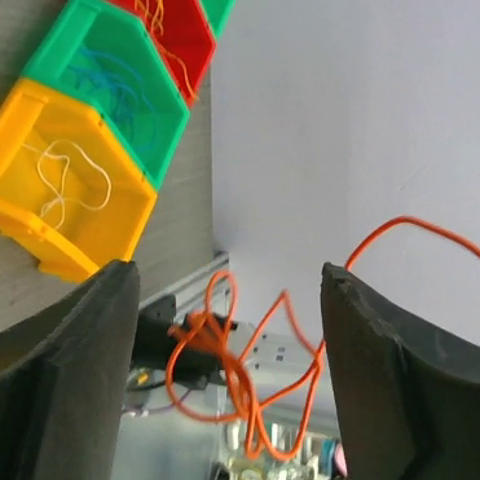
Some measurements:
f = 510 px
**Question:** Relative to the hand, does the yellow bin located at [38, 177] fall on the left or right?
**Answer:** left

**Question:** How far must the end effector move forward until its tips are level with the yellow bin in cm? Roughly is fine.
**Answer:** Something like 26 cm.

